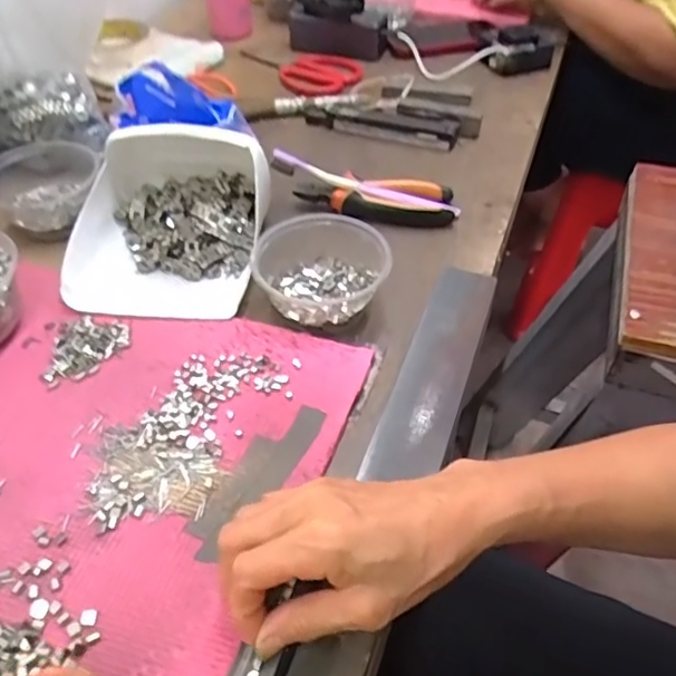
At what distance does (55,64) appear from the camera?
65.4 centimetres

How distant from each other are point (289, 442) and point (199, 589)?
0.352 ft

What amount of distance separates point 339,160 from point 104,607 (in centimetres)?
54.1

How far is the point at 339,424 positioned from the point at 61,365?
0.21 metres

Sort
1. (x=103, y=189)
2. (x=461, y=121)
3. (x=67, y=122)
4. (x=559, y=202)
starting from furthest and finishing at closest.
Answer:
(x=559, y=202) > (x=461, y=121) > (x=67, y=122) > (x=103, y=189)

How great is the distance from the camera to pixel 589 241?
4.724 ft

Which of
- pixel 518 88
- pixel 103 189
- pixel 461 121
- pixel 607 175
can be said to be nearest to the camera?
pixel 103 189

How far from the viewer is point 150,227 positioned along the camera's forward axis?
558 millimetres

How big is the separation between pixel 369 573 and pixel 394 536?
0.02 metres

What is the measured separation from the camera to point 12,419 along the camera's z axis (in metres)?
0.43

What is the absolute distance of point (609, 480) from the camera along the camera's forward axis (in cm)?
32.8

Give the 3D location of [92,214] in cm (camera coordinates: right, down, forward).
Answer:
(-21.4, -10.7, 54.7)

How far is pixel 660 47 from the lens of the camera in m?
0.89

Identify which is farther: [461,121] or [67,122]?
[461,121]

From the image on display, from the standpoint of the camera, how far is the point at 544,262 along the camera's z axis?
1.50m

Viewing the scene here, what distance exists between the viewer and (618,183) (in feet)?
4.09

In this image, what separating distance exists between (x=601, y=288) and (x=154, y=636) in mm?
703

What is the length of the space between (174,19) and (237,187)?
2.325 feet

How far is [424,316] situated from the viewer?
0.51 meters

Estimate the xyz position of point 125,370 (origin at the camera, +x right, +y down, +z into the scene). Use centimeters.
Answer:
(-15.6, 2.4, 46.2)

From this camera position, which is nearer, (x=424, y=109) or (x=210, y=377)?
(x=210, y=377)

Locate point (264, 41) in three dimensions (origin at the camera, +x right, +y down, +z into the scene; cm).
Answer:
(-10.3, -41.7, 88.7)

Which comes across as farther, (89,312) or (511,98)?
(511,98)
